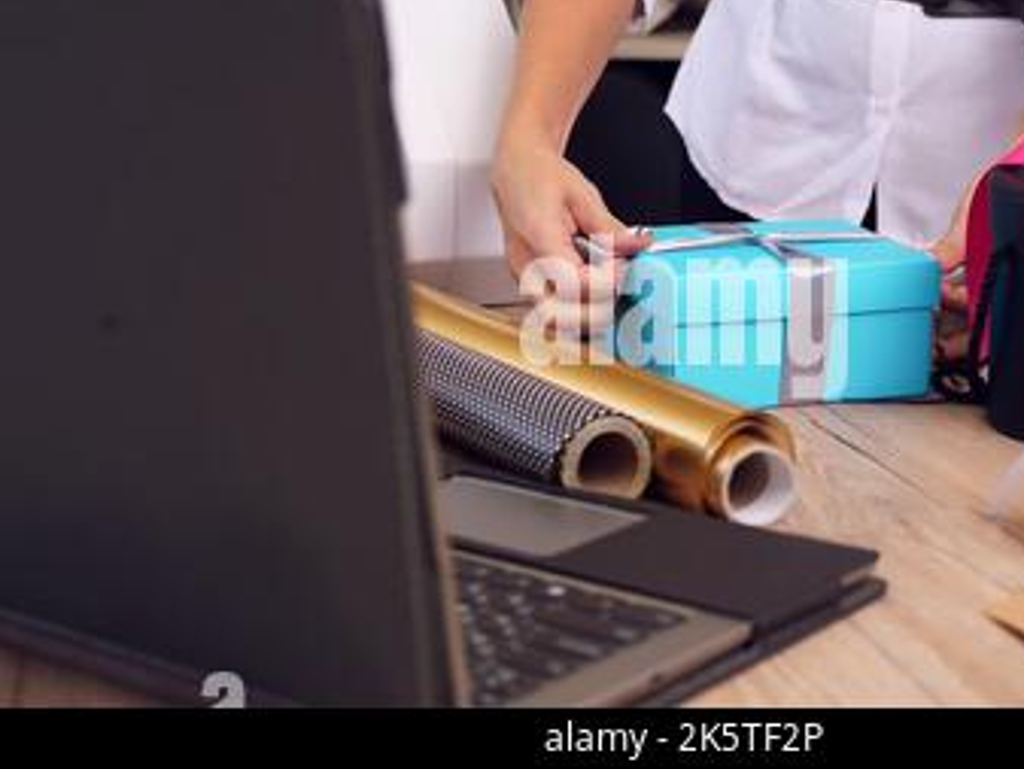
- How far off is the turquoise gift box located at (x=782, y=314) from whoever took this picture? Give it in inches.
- 68.9 inches
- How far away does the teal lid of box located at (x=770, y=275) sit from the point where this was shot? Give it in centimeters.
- 174.1 centimeters
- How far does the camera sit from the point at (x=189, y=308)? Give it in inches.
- 45.8 inches
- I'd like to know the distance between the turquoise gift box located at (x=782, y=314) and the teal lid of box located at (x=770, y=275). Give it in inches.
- 1.1 inches
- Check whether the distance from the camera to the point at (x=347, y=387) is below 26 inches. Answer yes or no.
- no
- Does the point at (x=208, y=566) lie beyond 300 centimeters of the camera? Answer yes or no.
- no
